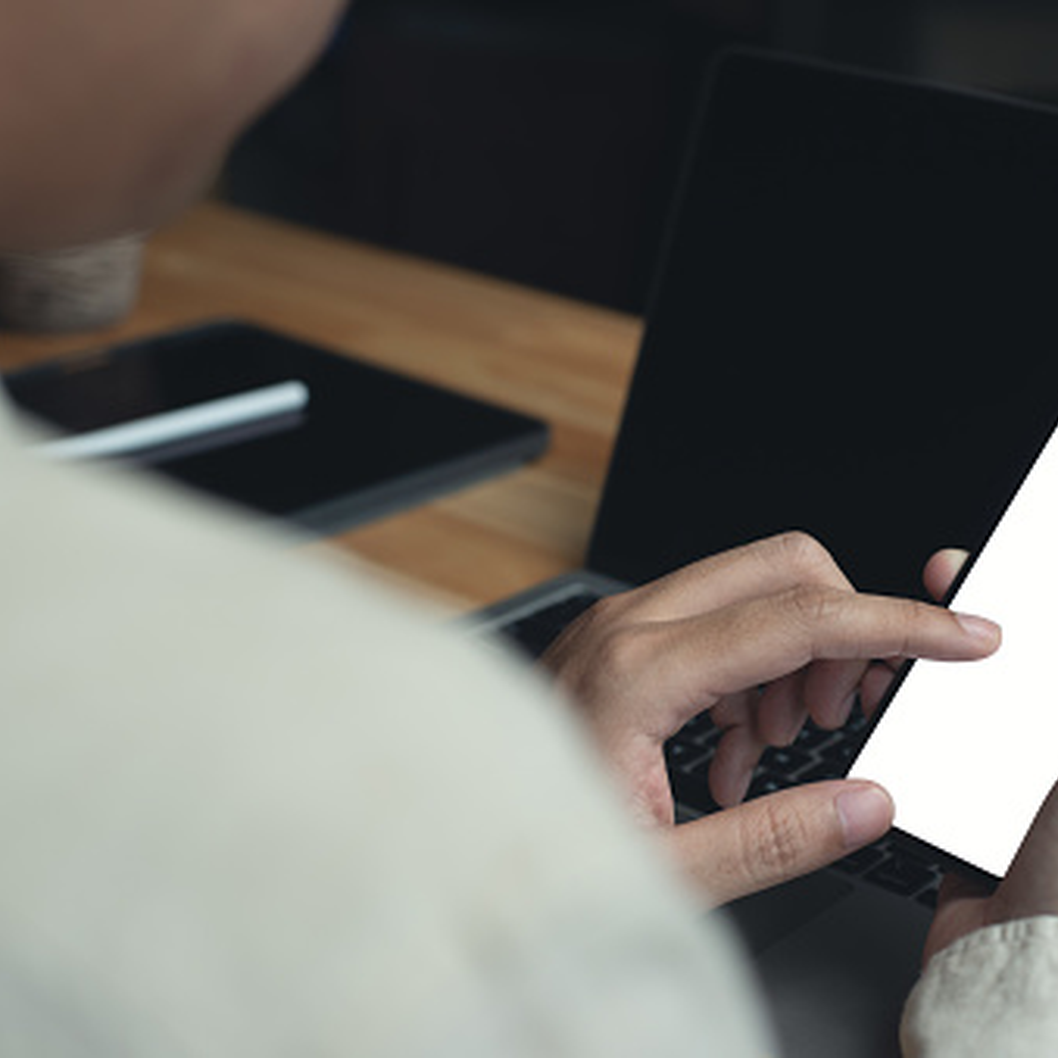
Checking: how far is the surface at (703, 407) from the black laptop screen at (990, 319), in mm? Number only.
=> 122
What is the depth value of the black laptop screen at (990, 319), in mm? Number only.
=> 839
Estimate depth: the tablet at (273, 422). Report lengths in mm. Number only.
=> 1044
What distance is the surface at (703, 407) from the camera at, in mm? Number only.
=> 911
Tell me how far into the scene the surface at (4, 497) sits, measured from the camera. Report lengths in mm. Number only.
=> 418
